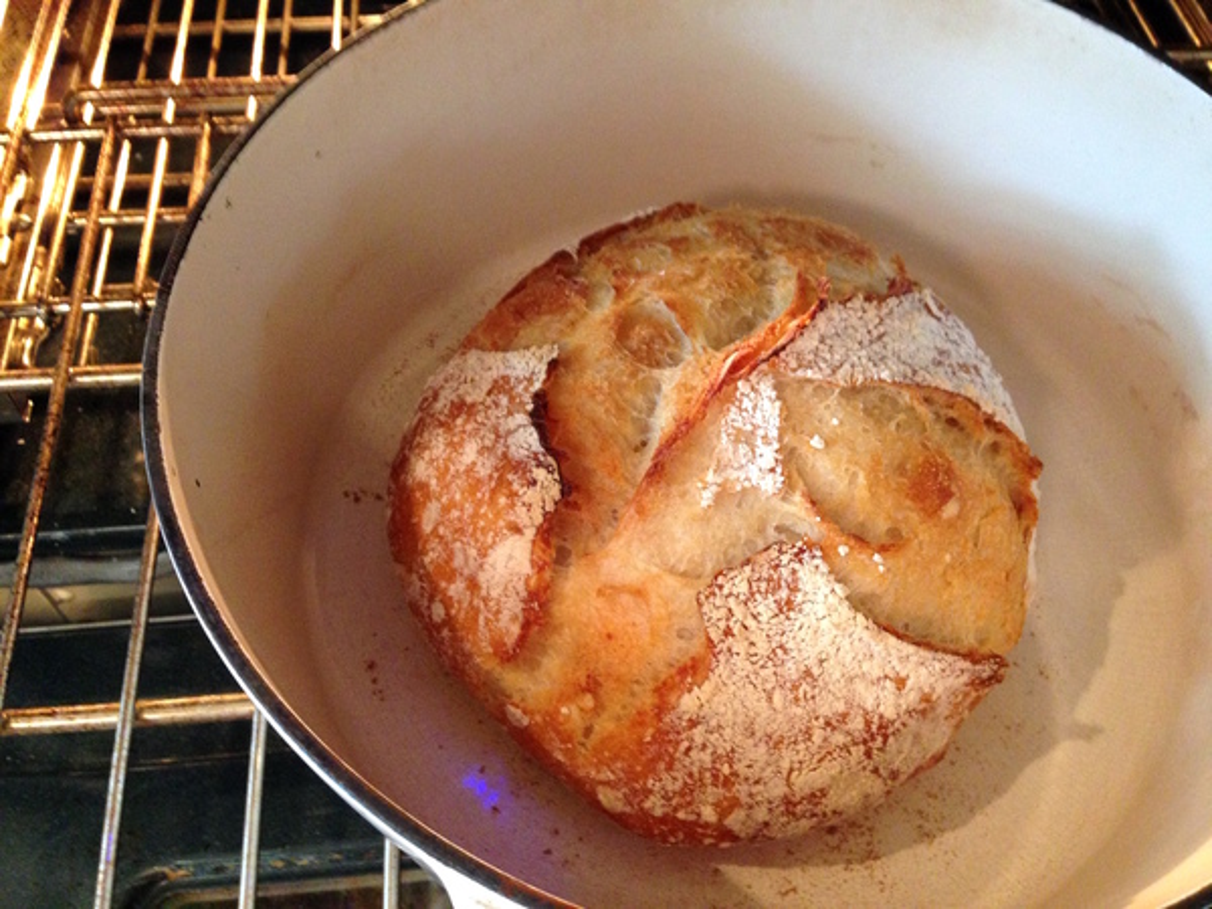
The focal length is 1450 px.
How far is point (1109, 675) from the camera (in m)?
0.48
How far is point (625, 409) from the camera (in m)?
0.45
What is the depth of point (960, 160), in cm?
52.4
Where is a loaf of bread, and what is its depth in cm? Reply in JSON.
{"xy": [722, 520], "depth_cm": 42.6}
